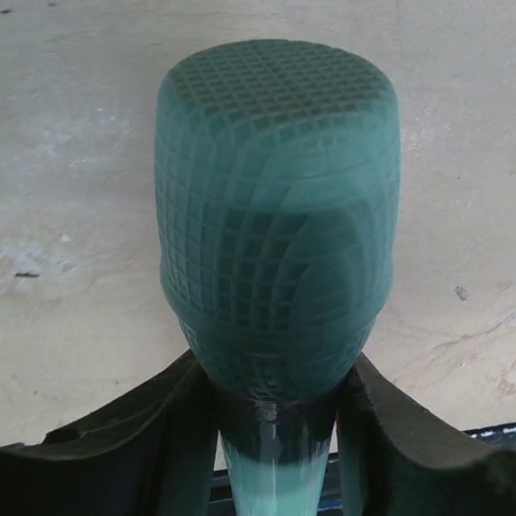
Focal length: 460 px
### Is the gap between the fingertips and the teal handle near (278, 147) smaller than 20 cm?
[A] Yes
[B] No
A

